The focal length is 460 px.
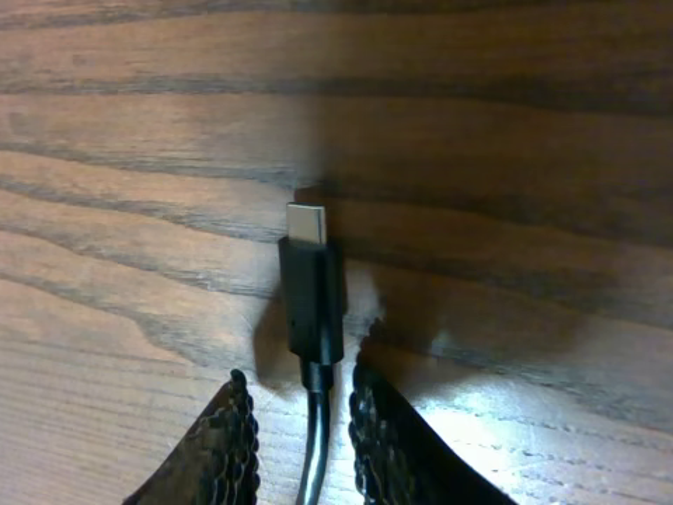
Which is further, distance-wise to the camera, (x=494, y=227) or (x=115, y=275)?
(x=115, y=275)

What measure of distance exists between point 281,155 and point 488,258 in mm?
40

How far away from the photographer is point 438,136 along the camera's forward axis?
73 mm

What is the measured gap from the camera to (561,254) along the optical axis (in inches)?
2.98

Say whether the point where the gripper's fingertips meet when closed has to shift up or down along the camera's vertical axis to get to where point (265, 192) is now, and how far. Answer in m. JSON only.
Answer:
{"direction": "up", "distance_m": 0.045}

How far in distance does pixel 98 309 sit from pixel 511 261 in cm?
9.2

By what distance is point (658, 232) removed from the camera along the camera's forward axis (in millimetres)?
71

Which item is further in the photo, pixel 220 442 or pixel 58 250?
pixel 58 250

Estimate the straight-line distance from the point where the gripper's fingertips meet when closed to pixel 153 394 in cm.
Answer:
4.3

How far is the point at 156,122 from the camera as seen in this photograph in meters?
0.082

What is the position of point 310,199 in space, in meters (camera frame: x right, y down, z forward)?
(-0.005, -0.009, 0.082)

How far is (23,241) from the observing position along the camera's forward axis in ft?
0.338

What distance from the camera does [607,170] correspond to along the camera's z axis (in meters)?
0.069

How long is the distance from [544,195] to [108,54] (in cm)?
7.9

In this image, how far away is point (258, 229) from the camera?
0.285ft

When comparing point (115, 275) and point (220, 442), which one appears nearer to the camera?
point (220, 442)

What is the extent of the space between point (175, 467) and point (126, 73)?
68 millimetres

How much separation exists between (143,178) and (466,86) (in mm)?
62

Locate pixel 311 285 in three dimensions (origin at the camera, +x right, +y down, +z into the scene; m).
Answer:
(-0.005, 0.006, 0.083)

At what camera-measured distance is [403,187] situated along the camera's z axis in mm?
77

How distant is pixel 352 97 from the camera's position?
73mm

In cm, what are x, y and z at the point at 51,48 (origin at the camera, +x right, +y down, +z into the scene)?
(-5.4, -3.9, 8.1)

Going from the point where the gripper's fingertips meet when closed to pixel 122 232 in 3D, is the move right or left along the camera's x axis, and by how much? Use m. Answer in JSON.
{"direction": "left", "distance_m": 0.037}

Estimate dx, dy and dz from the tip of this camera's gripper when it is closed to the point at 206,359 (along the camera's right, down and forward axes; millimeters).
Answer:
(-21, -9, 10)

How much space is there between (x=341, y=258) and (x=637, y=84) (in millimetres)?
50
